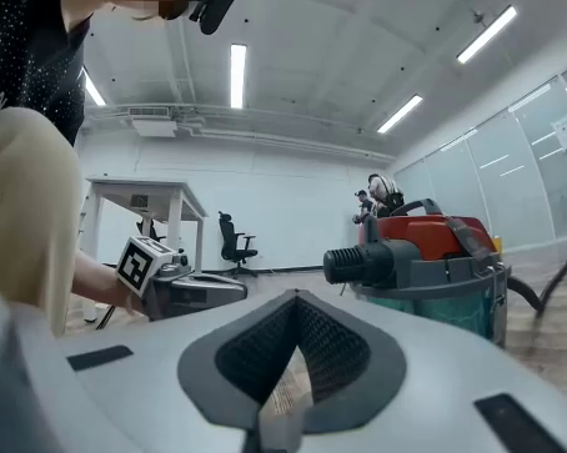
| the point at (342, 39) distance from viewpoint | 230.2 cm |
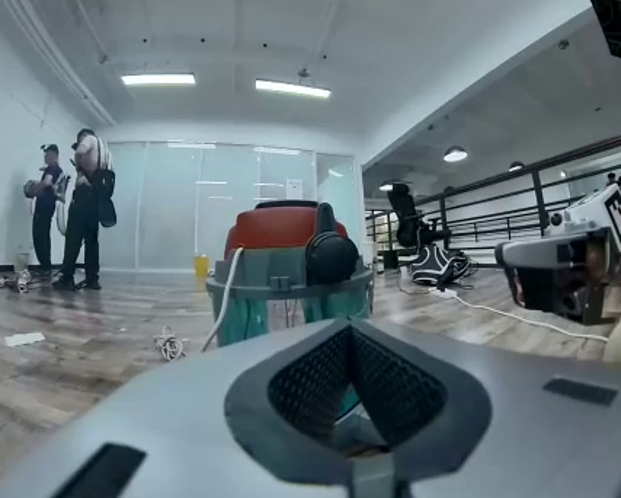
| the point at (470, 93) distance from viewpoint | 189.6 cm |
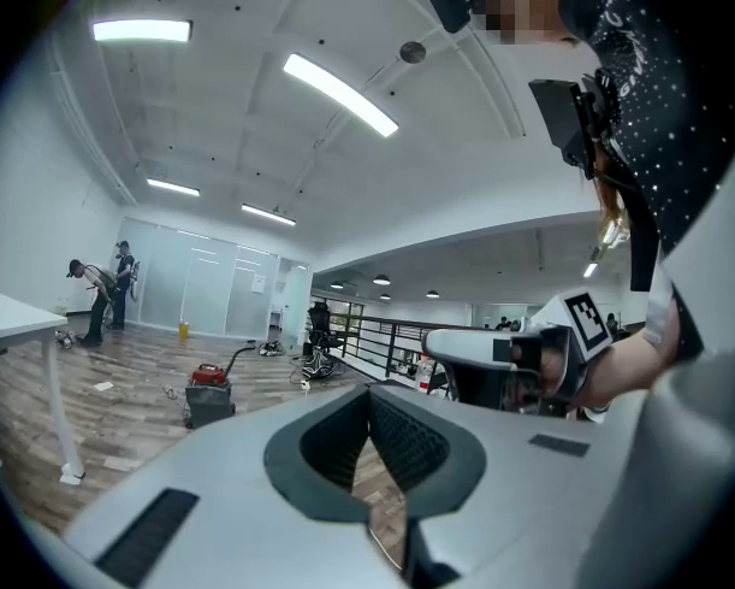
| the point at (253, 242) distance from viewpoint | 447.8 cm |
